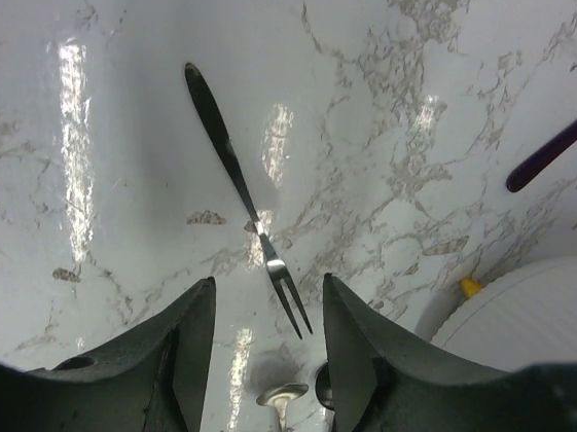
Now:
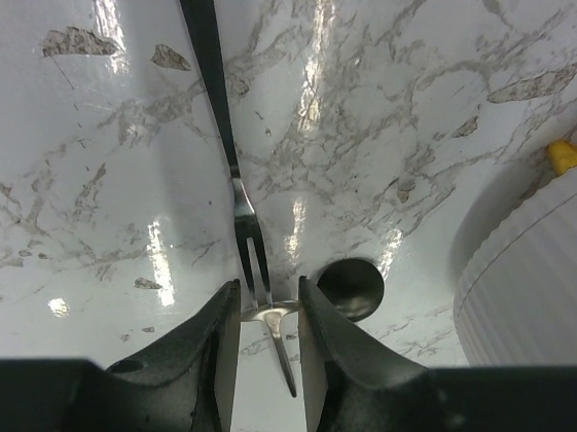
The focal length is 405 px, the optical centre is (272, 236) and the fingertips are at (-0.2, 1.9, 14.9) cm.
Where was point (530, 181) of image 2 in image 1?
[452, 303]
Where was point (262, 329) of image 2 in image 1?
[269, 419]
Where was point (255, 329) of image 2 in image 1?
[264, 420]
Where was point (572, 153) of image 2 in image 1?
[473, 286]
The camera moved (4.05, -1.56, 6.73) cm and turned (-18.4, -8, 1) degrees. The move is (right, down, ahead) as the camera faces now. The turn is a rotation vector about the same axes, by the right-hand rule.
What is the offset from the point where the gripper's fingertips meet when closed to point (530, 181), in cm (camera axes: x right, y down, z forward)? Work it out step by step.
Same point in image 1: (452, 303)
Lens distortion: small, but the parallax is too slight for a reliable depth
Depth ≈ 15.1 cm
Right of the camera = (x - centre x) × depth / focal length = (530 - 272) × 15.1 / 405 = 9.6 cm
Down from the camera = (y - centre y) × depth / focal length = (181 - 236) × 15.1 / 405 = -2.1 cm
Offset = (right, down, depth) - fingertips = (9.6, -2.1, 15.1) - (-0.2, 1.9, 14.9) = (9.8, -4.0, 0.2) cm
Between the fingers? no
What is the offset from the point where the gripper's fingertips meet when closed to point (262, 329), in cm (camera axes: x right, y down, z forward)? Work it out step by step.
Same point in image 1: (269, 419)
Lens distortion: small
With the camera's turn undone = (269, 419) rotated by (18.4, 8, -1) degrees = (326, 278)
Parallax in x = 326 - 262 = 64 px
Pixels from centre = 326 - 272 = 54 px
Depth = (focal length × move right - pixels from centre × move ahead) / parallax = (405 × 4.05 - 54 × 6.73) / 64 = (1640.25 - 363.42) / 64 = 1276.83 / 64 = 20.0 cm
Right of the camera = (x - centre x) × depth / focal length = (262 - 272) × 20.0 / 405 = -0.5 cm
Down from the camera = (y - centre y) × depth / focal length = (329 - 236) × 20.0 / 405 = 4.6 cm
Offset = (right, down, depth) - fingertips = (-0.5, 4.6, 20.0) - (-0.2, 1.9, 14.9) = (-0.3, 2.7, 5.1) cm
Between the fingers? no
